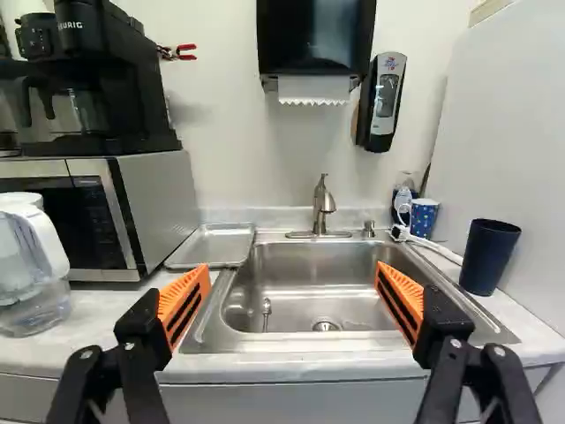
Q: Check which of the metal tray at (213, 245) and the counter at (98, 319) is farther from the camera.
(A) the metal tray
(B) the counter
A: A
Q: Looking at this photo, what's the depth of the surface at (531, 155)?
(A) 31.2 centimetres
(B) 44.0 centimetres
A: B
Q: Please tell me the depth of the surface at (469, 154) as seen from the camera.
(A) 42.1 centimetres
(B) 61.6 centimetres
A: B
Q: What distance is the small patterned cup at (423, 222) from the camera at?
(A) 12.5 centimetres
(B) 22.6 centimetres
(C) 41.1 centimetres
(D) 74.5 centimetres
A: D
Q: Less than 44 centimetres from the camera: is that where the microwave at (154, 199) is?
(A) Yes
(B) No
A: B
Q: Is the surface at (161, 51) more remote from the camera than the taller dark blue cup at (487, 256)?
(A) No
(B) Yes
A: B
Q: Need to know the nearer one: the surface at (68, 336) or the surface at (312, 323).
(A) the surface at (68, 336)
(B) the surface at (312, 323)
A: A
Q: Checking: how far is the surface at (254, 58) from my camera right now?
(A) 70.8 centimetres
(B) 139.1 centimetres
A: A
